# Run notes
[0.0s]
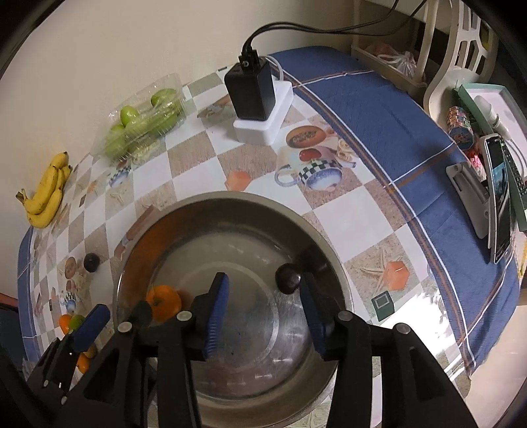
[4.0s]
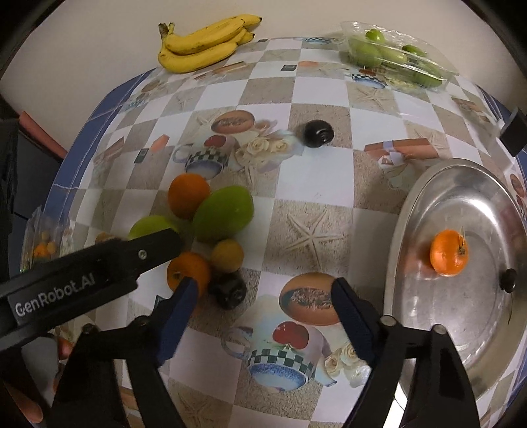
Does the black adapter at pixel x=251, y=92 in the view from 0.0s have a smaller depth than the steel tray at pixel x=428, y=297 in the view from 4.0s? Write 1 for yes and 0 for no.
0
